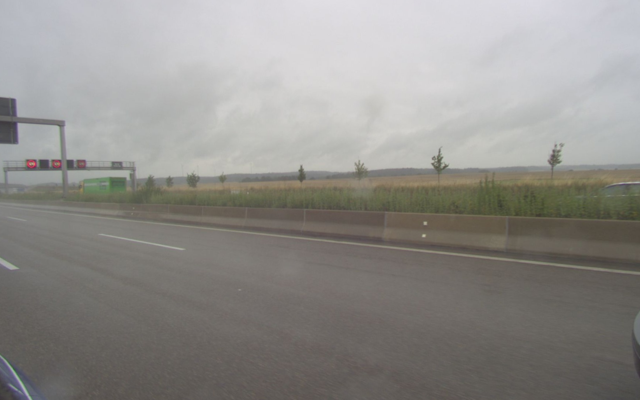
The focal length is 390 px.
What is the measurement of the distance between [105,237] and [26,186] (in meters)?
64.8

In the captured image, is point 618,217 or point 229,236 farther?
point 229,236

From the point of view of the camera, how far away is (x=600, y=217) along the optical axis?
857cm

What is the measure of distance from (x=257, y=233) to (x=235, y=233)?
1184 millimetres

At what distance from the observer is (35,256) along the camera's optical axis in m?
9.54

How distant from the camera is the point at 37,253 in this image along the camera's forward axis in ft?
31.7

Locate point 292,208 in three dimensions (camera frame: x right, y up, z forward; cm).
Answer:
(-105, -31, 1502)

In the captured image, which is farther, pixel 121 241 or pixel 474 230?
pixel 121 241

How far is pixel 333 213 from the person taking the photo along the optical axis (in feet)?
43.7

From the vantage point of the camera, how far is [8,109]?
3538 cm

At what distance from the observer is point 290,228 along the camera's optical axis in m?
14.5

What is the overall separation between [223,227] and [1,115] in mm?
31231

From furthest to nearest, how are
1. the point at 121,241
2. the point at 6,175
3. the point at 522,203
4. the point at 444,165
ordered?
the point at 6,175
the point at 444,165
the point at 121,241
the point at 522,203

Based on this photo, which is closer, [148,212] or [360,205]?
[360,205]

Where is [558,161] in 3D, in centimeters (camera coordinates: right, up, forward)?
(1891, 294, 3034)

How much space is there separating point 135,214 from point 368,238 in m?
17.9

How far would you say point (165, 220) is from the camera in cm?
2121

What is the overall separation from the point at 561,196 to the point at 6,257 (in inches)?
525

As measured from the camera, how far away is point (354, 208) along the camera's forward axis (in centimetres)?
1315

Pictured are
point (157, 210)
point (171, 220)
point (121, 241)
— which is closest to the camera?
point (121, 241)

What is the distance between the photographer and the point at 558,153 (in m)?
30.2

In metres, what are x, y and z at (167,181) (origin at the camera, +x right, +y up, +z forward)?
(-30.58, 3.56, 78.22)

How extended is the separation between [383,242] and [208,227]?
9752 mm
